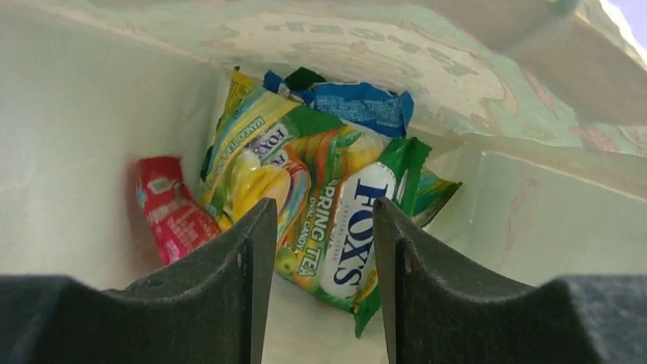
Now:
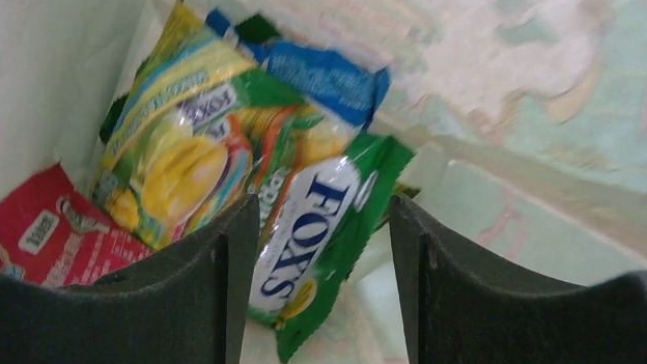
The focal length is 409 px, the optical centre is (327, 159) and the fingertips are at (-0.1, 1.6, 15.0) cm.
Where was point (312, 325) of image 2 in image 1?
[376, 304]
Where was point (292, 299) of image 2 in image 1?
[363, 285]
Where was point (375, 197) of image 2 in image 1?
[408, 191]
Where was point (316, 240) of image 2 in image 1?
[370, 232]
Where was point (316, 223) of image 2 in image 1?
[367, 219]
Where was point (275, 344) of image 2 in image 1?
[353, 325]
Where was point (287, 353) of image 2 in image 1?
[360, 328]
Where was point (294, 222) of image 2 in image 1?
[349, 220]
